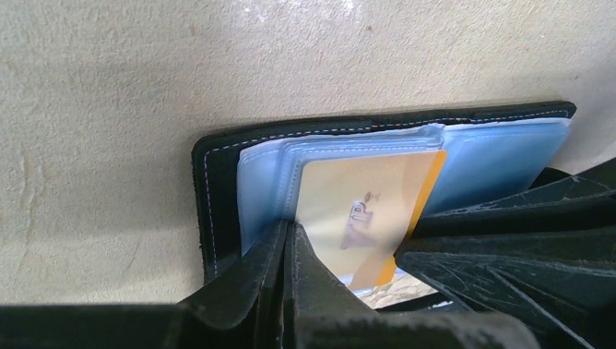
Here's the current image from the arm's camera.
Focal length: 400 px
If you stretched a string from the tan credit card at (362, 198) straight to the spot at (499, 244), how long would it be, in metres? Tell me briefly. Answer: They're about 0.055 metres apart.
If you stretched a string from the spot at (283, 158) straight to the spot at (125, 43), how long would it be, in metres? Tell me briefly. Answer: They're about 0.055 metres apart.
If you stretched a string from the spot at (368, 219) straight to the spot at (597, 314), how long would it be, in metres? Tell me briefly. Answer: They're about 0.090 metres apart.
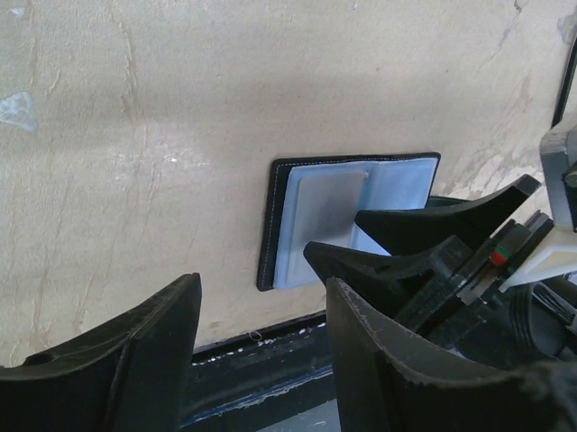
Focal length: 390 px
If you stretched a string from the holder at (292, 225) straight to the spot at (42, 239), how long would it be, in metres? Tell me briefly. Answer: They're about 0.151 metres apart.
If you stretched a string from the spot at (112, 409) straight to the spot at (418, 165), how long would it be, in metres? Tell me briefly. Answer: They're about 0.288 metres apart.
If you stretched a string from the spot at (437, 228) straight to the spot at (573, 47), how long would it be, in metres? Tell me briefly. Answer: They're about 0.252 metres apart.
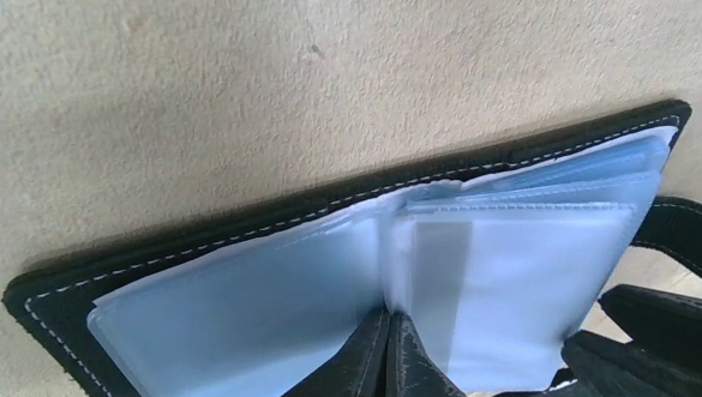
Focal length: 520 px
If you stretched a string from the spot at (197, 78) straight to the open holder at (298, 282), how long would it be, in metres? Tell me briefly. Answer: They're about 0.051 metres apart.
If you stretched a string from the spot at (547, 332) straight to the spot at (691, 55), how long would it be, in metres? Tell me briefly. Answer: They're about 0.088 metres apart.
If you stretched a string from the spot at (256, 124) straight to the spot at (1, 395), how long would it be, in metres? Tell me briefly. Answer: They're about 0.084 metres apart.
